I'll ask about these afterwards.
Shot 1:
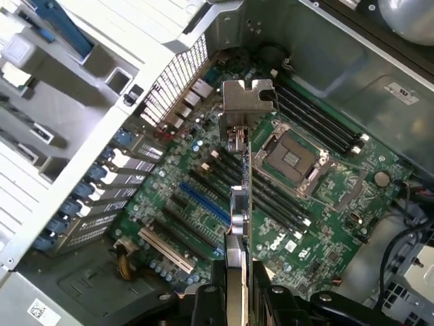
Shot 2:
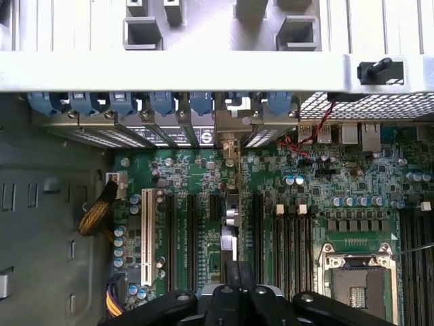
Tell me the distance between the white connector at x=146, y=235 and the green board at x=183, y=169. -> 0.069 metres
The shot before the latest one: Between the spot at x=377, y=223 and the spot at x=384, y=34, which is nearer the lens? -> the spot at x=384, y=34
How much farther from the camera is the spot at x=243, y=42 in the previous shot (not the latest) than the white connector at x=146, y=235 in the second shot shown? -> 0.080 metres
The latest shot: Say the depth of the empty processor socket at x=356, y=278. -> 0.251 metres
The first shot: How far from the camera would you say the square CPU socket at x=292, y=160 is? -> 0.361 metres
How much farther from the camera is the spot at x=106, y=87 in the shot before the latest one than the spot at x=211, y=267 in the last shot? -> 0.149 metres
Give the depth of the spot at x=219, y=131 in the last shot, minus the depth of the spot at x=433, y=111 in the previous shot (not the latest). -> -0.095 metres
